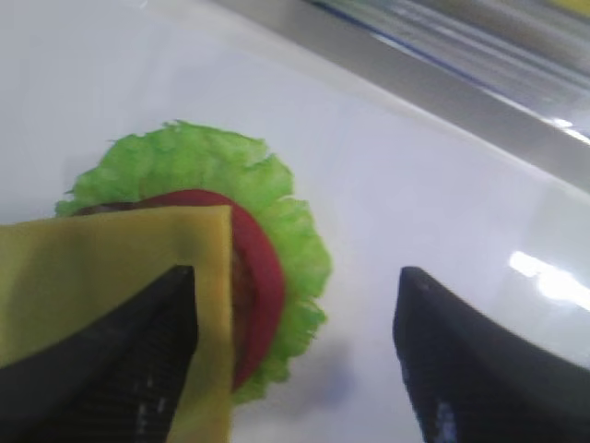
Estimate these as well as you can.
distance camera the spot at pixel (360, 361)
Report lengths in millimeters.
189

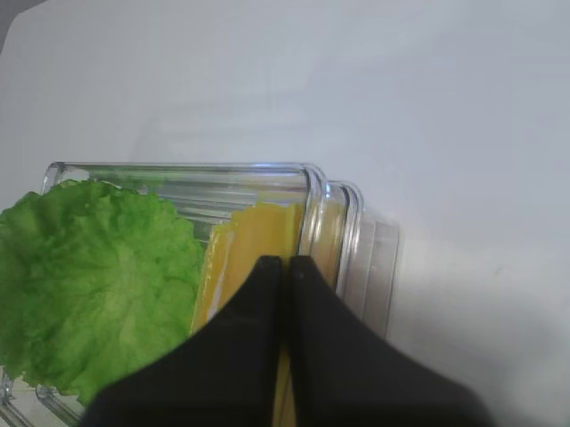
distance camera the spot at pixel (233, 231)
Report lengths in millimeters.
197

